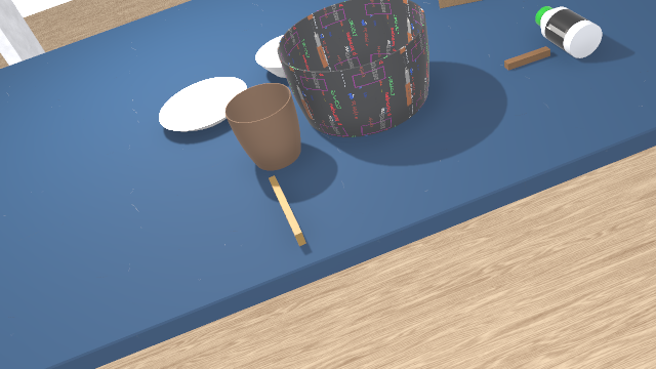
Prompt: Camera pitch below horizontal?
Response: Approximately 40 degrees

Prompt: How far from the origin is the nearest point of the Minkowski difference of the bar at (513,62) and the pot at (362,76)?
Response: Approximately 110 millimetres

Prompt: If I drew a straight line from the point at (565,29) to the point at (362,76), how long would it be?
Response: Approximately 307 millimetres

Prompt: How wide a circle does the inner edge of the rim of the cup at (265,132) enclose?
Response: Approximately 89 millimetres

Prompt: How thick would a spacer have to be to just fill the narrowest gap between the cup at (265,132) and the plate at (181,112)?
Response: Approximately 90 millimetres

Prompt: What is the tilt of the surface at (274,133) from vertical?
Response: Approximately 3 degrees

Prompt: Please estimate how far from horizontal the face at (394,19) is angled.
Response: Approximately 88 degrees

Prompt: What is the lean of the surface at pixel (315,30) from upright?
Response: Approximately 1 degree

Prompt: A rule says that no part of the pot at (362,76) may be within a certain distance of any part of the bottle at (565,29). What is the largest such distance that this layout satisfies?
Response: Approximately 176 millimetres

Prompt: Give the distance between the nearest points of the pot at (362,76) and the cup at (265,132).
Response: Approximately 15 millimetres

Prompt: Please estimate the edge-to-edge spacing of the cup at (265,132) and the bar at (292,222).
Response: Approximately 30 millimetres

